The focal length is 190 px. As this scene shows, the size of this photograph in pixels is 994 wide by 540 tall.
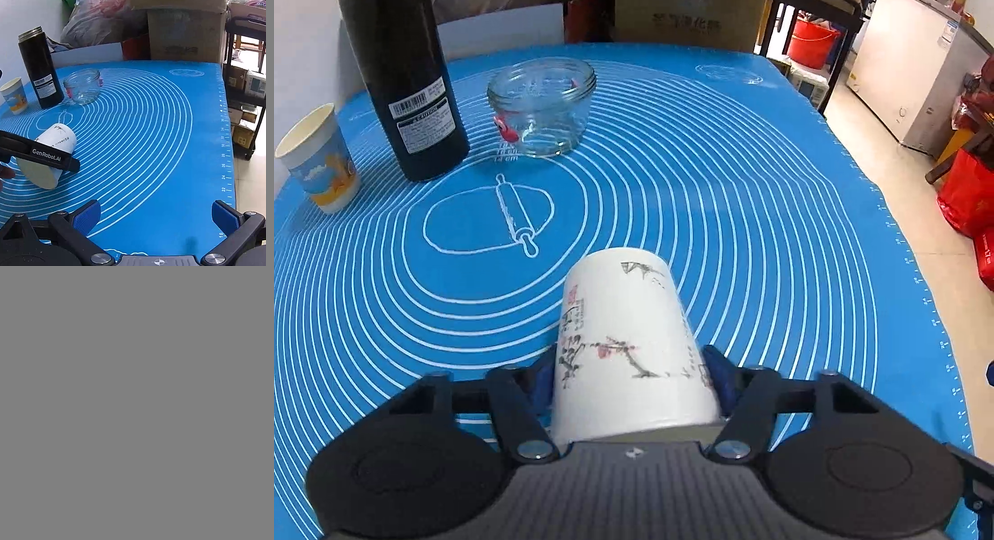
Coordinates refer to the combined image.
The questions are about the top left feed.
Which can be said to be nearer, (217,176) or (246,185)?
(217,176)

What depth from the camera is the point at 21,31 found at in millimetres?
588

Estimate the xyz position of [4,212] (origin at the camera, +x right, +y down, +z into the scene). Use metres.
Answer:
(-0.197, 0.108, 0.224)

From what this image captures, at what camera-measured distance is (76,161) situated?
22.9cm

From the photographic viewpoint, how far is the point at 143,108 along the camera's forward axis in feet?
1.199

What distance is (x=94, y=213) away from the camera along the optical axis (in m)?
0.122

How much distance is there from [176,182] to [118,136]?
12.6 cm

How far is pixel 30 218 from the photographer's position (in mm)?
213

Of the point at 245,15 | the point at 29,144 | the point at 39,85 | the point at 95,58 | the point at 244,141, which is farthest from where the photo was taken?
the point at 244,141

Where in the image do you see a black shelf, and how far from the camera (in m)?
[250, 98], 0.618 m

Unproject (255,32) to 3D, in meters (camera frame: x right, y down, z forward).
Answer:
(0.376, -0.346, 0.475)

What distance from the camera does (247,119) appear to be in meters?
0.771

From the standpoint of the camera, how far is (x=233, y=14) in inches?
19.16

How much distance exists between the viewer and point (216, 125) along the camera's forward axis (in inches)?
11.71

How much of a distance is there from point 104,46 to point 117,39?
0.066m

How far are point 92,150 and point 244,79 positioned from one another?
59.7 centimetres

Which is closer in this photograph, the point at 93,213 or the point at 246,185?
the point at 93,213

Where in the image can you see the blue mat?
(147, 144)

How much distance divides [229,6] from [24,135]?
69.0cm
